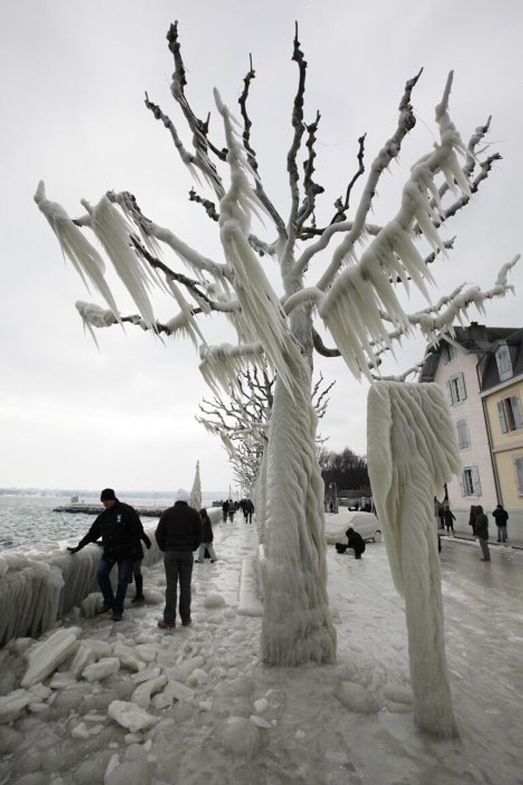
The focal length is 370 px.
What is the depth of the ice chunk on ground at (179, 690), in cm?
298.6
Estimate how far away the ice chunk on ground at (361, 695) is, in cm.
288.9
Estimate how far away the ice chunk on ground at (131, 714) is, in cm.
260.2
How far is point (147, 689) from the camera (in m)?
2.926
